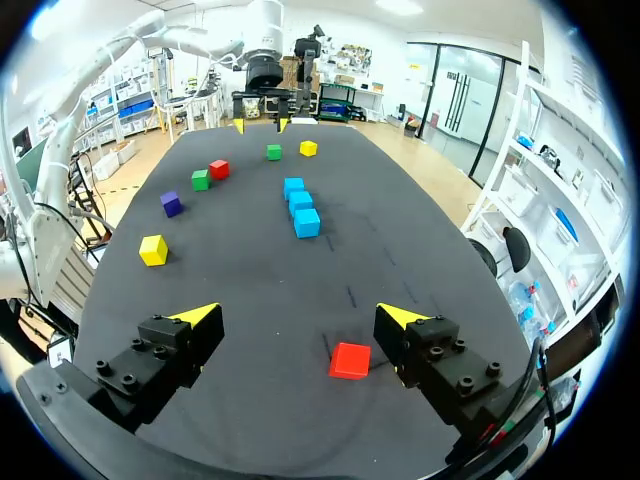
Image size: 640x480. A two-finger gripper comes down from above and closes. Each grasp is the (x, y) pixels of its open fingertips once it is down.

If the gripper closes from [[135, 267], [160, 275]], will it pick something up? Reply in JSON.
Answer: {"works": false, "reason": "slips"}

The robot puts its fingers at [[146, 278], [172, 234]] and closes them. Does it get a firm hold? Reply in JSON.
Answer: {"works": true}

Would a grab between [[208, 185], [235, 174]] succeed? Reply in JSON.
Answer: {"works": false, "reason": "finger_hits_object"}

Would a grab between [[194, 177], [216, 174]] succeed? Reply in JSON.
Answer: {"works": false, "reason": "misses"}

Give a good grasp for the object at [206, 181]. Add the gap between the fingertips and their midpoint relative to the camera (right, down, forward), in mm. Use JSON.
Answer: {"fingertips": [[189, 185], [214, 182]], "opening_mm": 53, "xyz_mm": [-208, -98, 376]}

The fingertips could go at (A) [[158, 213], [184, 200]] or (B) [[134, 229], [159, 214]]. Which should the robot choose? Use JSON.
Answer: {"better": "A", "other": "misses"}

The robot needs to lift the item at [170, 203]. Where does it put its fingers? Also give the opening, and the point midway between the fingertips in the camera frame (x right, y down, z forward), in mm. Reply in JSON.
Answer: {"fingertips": [[160, 213], [184, 202]], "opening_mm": 51, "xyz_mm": [-236, -45, 317]}

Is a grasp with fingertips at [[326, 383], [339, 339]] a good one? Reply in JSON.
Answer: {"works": true}

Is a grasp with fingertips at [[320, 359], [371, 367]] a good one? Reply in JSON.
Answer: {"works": true}

